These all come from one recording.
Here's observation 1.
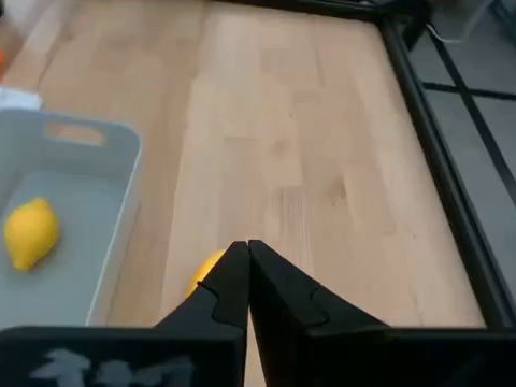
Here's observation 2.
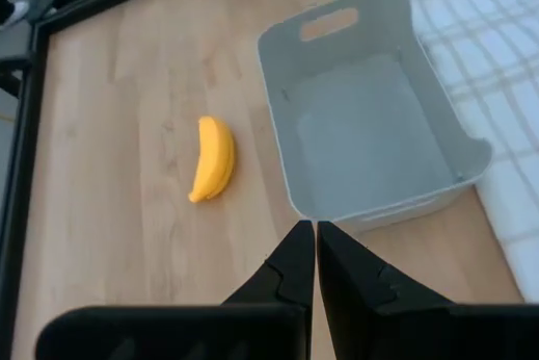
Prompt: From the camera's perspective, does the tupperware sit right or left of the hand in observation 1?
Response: left

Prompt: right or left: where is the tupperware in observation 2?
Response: right

